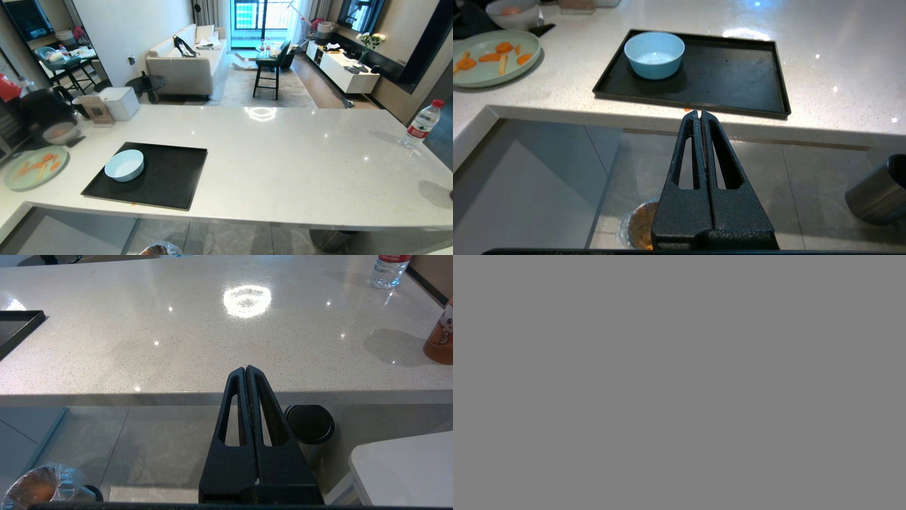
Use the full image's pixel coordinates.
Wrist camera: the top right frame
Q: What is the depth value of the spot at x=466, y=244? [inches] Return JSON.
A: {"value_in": 17.1}
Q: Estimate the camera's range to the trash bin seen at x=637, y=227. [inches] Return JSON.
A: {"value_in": 33.7}
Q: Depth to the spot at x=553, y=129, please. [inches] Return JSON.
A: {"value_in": 26.2}
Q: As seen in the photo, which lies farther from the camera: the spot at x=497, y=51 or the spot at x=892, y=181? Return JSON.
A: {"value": "spot at x=892, y=181"}
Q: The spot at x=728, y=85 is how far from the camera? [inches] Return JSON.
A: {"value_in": 18.2}
